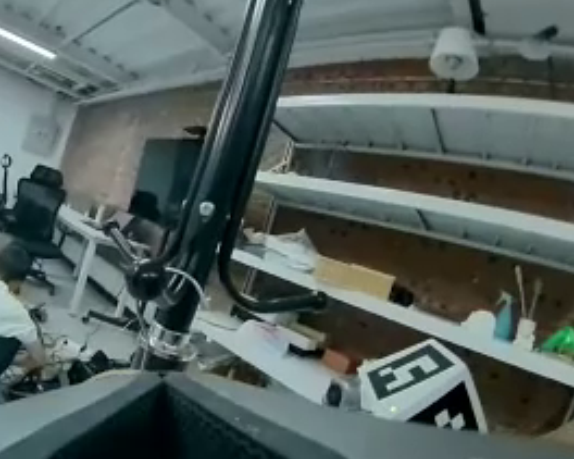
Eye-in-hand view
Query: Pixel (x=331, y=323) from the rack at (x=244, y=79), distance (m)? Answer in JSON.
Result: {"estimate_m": 1.87}
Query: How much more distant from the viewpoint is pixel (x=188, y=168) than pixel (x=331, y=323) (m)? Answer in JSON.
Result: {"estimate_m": 0.41}
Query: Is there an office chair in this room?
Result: Yes, there is a black office chair on the left.
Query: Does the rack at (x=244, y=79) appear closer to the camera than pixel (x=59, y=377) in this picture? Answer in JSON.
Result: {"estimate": true}
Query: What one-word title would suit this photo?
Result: Workshop
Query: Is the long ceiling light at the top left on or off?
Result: It's on.
